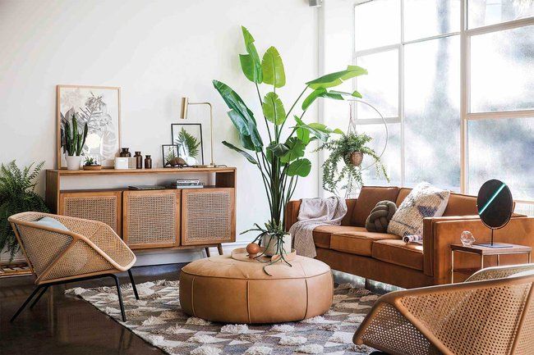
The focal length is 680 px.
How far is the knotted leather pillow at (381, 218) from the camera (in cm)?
600.0
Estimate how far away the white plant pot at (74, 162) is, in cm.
643.4
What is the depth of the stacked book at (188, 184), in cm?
684.4
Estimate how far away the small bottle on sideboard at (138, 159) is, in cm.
678.5
